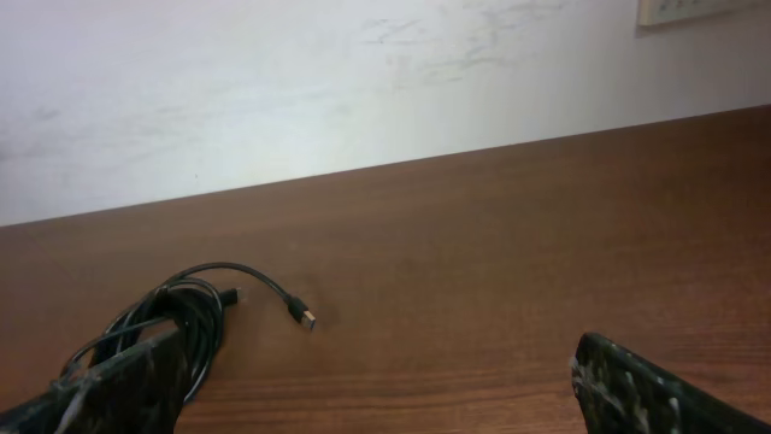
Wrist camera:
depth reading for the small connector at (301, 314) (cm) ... 35.1
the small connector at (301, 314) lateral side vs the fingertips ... left
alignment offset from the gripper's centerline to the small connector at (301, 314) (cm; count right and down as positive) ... -7.4, 15.5
